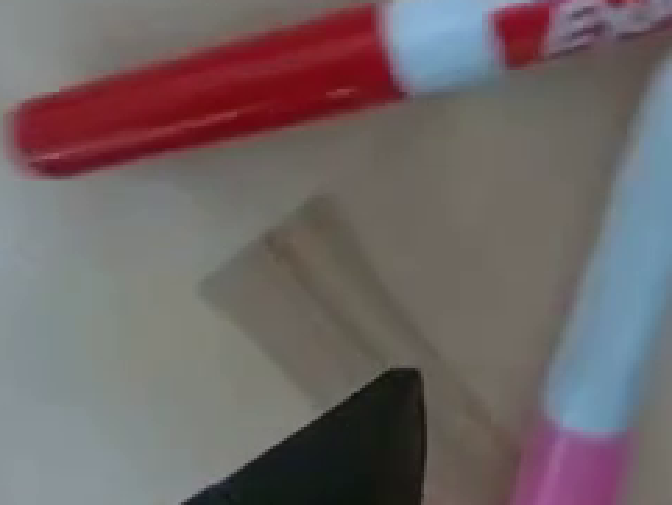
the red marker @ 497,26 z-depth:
10 cm
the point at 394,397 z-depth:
10 cm
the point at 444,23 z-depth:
10 cm
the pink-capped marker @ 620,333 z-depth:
11 cm
